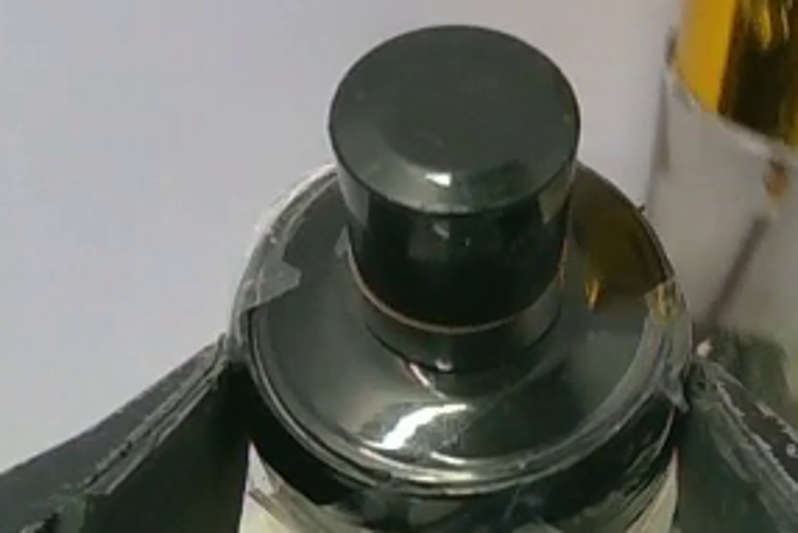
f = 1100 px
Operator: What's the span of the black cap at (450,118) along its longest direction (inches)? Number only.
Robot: 1.2
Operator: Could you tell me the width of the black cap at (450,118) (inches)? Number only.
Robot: 0.9
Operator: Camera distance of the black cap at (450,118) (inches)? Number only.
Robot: 4.1
